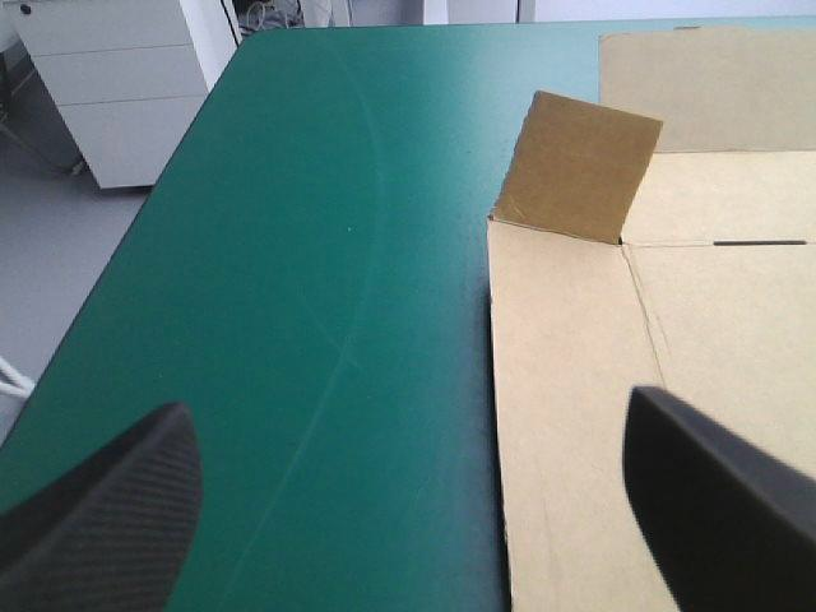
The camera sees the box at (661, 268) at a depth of 424 millimetres.
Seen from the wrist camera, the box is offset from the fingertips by 173 millimetres to the right.
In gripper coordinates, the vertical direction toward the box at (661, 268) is down.
